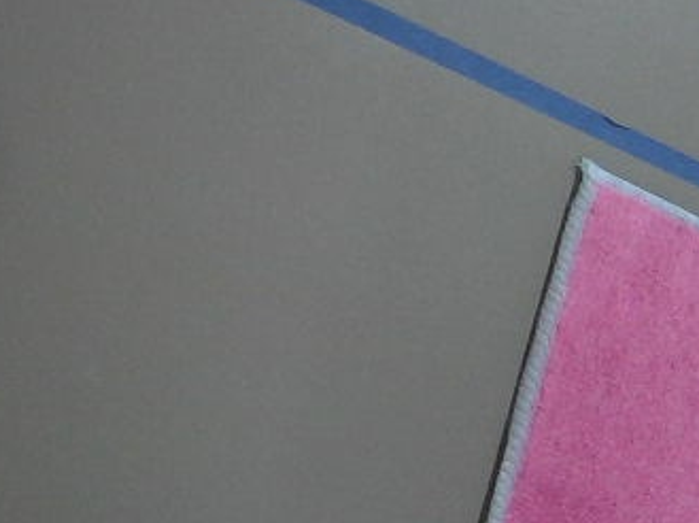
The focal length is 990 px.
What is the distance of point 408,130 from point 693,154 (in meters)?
0.132

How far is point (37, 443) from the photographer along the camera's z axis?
0.271m

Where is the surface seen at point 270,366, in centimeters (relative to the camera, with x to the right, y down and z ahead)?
(-2.4, 3.2, 30.6)

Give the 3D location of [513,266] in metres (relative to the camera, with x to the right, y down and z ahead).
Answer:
(0.057, 0.002, 0.353)

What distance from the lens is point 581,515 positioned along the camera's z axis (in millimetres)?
362

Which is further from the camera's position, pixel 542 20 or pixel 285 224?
pixel 542 20

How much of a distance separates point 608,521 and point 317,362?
0.428ft

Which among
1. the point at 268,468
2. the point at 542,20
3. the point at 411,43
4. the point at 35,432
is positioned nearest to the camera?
the point at 35,432

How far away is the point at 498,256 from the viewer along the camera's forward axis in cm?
35.0

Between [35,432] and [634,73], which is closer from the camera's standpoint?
[35,432]

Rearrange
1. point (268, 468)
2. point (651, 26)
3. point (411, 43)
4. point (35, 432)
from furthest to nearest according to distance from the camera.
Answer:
1. point (651, 26)
2. point (411, 43)
3. point (268, 468)
4. point (35, 432)

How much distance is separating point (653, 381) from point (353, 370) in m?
0.126

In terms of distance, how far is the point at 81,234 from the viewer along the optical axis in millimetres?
278

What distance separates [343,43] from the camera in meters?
0.321

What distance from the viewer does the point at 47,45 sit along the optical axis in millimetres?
274

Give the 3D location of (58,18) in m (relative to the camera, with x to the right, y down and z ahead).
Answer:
(-0.084, -0.070, 0.275)

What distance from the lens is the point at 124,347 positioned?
0.283 meters

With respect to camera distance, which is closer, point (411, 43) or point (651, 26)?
point (411, 43)

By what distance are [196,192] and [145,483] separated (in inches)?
3.39

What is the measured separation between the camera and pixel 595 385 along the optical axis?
14.46 inches

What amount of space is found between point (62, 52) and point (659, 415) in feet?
0.828

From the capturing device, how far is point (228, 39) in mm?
301

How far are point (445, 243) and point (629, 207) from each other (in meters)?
0.084
